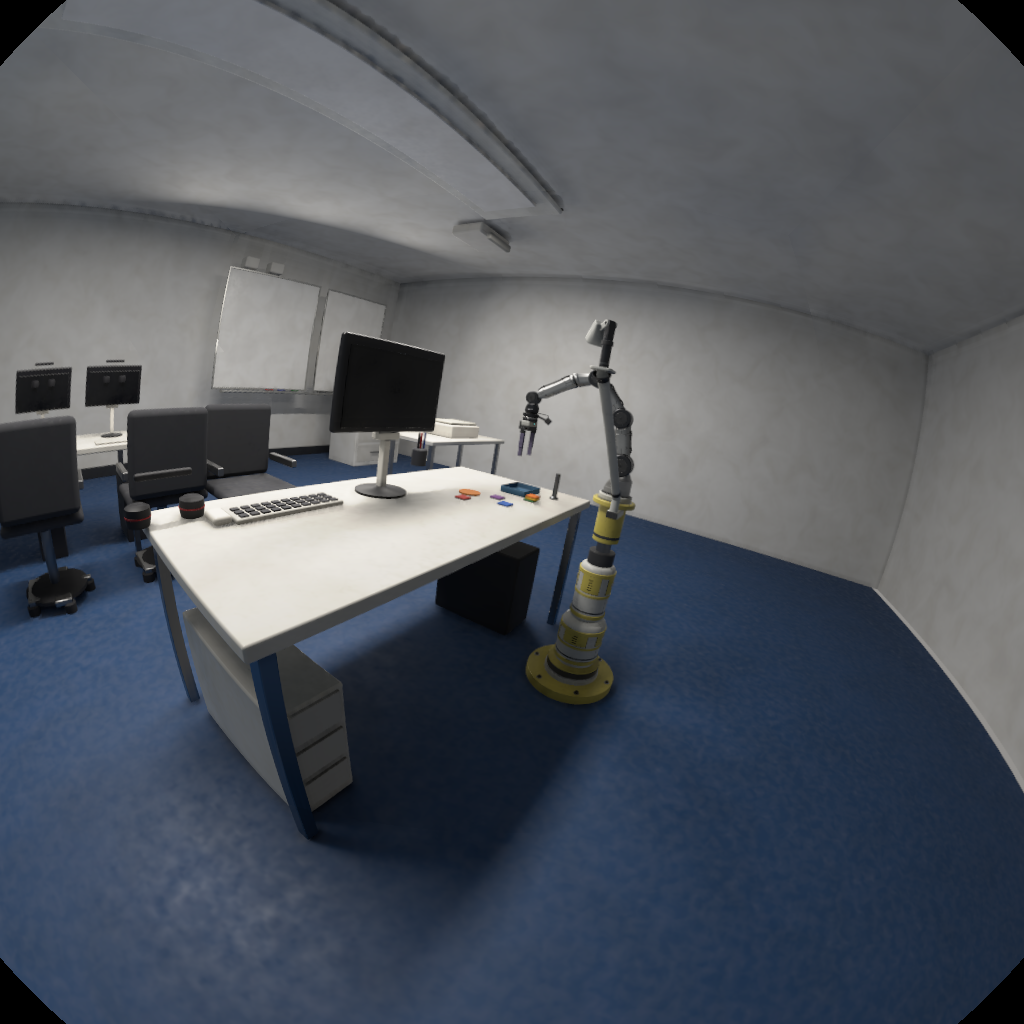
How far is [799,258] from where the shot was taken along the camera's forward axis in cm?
264.4

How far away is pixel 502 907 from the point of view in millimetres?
719

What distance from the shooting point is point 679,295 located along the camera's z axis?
15.009 ft

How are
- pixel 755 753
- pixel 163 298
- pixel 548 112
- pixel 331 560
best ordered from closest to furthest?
1. pixel 331 560
2. pixel 755 753
3. pixel 548 112
4. pixel 163 298

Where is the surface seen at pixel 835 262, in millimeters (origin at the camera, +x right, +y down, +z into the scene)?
(2939, -2267, 2393)

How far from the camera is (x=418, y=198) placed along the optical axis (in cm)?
319.4

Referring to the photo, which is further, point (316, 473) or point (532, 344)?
point (532, 344)

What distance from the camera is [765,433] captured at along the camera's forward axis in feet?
14.400

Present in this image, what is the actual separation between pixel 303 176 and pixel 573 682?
458.7 centimetres

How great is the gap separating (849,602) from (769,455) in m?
2.066

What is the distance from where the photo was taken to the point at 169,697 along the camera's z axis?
107.8 cm

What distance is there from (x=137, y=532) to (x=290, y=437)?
13.495 ft

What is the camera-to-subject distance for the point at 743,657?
7.054 ft

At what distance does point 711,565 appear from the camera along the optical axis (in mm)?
3839

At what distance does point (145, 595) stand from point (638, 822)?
257.3 centimetres

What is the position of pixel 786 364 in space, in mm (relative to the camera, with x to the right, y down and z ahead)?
(3437, -1847, 4094)

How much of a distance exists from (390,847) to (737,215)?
4.339m

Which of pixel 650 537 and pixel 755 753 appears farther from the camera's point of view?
pixel 650 537

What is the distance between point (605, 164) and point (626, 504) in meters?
2.676

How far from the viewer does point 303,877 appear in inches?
26.37

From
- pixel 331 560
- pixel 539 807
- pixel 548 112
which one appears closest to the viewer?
pixel 331 560

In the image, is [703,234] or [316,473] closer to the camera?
[703,234]

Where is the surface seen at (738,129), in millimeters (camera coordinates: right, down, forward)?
(1342, -2267, 1388)
